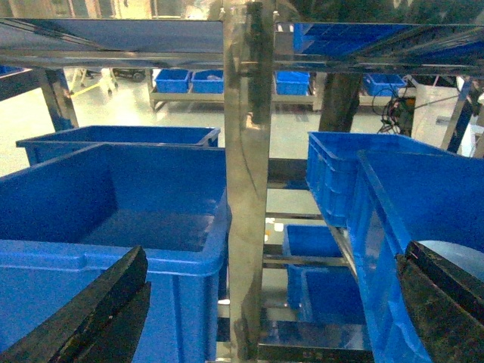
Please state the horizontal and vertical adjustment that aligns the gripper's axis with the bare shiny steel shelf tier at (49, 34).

0.224 m to the left / 0.045 m up

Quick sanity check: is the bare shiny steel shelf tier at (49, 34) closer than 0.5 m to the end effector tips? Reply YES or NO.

YES

